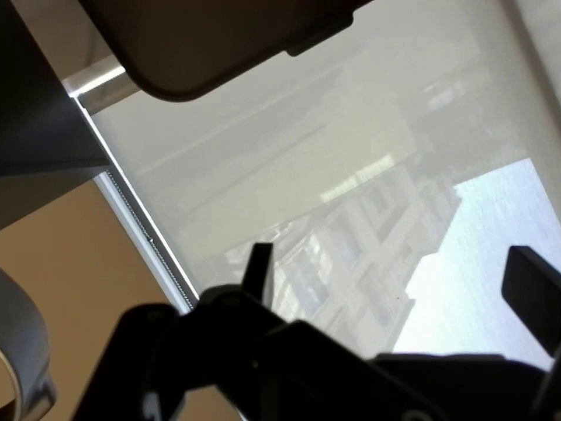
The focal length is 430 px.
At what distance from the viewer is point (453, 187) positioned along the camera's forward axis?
85.3cm

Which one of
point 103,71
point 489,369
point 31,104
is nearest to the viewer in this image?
point 489,369

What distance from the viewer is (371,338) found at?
93.0cm

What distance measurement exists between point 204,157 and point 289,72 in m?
0.235

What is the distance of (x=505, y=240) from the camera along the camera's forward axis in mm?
862

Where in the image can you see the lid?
(211,41)

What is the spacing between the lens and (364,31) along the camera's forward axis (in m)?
0.814

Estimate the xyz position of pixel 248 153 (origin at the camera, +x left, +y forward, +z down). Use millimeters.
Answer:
(64, 858, -113)

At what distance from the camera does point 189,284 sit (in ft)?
2.900

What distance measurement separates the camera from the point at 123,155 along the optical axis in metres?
0.852

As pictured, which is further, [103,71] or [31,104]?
[103,71]

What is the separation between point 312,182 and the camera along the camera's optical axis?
869 mm

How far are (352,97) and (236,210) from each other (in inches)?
12.72

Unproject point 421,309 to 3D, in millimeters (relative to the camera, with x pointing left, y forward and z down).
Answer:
(-305, 912, 215)

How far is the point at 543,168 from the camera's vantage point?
32.61 inches

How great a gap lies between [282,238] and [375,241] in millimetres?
195

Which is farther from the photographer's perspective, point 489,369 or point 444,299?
point 444,299

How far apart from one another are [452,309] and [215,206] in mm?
552
